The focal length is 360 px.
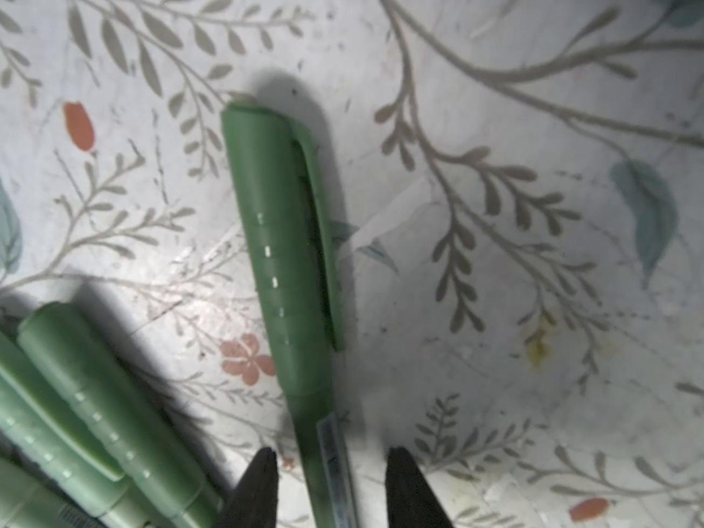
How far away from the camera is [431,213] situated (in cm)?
8.1

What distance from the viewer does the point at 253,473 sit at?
77 millimetres

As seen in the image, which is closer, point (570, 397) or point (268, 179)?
point (268, 179)

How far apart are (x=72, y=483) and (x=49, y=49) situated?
0.315 ft

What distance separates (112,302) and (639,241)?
124 mm

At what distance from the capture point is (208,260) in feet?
0.277

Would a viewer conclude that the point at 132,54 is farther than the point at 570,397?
No

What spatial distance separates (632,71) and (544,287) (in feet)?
0.140

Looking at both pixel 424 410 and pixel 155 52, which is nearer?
pixel 155 52

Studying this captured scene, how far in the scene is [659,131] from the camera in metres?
0.075

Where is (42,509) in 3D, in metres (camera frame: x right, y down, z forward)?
(-0.088, 0.065, 0.099)

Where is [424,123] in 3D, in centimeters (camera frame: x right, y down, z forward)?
(1.5, -2.7, 7.5)

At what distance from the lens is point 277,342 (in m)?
0.079

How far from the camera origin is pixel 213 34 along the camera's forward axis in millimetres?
71

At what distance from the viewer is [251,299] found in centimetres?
8.7

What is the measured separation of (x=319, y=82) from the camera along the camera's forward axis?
0.241 feet

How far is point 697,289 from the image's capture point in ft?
0.278

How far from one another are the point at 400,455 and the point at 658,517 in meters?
0.077

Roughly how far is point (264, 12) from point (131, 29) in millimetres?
27

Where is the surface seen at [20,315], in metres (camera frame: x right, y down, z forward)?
(-0.086, 0.012, 0.090)

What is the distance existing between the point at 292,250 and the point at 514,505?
0.303 feet
